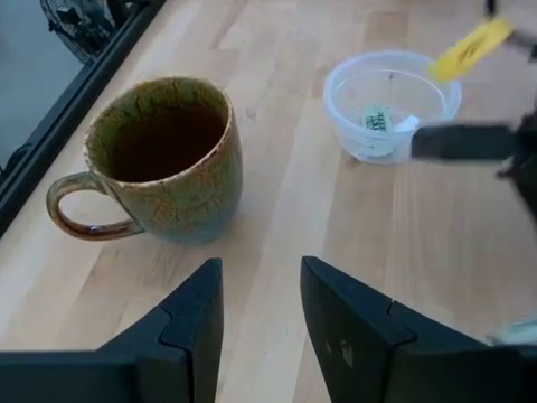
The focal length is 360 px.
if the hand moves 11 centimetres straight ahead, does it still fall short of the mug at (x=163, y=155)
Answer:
yes
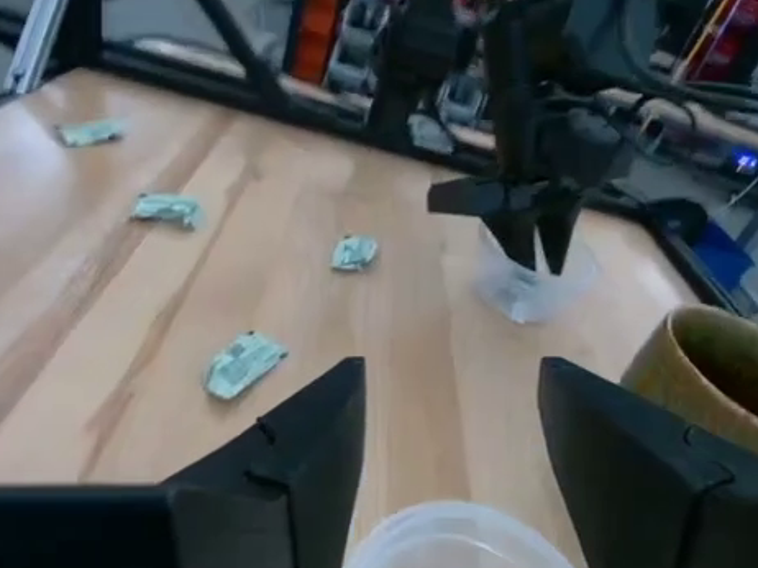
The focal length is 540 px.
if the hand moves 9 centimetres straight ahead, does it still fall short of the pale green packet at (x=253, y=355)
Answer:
yes
